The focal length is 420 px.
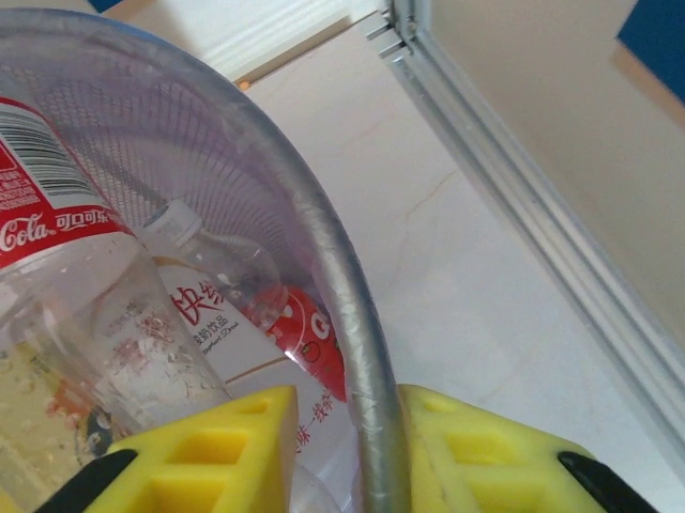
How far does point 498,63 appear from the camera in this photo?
368 millimetres

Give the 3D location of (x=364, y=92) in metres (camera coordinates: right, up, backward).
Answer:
(0.024, 0.166, -0.423)

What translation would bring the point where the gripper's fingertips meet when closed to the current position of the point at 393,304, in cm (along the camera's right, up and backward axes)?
(4.4, -0.7, -26.7)

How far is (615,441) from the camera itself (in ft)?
0.99

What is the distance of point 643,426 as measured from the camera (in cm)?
30.3

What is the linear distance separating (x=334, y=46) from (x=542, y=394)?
1.275 ft

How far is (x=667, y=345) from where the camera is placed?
1.061 feet

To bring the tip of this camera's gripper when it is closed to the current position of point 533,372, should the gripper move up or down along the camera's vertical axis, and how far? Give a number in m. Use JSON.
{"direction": "down", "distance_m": 0.057}

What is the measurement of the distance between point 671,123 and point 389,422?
268 millimetres

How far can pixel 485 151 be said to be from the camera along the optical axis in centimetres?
39.3

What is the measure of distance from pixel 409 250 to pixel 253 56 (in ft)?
0.88

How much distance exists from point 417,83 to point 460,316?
0.24 metres

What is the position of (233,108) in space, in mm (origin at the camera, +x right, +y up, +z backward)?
(-23, 33, -92)

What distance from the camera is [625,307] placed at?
334 mm

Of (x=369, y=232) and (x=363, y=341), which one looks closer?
(x=363, y=341)

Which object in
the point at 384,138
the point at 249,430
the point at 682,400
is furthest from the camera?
the point at 384,138

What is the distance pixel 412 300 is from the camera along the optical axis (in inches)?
14.15

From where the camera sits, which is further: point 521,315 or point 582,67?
point 521,315

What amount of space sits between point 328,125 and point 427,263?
6.76 inches

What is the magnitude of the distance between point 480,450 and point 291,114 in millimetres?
409

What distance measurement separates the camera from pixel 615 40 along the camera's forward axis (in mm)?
246

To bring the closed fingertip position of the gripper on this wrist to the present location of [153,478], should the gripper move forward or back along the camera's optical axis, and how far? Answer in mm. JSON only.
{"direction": "back", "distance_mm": 36}

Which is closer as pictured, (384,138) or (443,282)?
(443,282)

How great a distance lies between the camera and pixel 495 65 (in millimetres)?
374

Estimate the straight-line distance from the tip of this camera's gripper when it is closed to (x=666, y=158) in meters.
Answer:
0.27

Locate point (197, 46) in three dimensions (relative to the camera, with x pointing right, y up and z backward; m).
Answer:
(-0.139, 0.205, -0.406)

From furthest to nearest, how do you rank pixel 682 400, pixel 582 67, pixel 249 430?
1. pixel 682 400
2. pixel 582 67
3. pixel 249 430
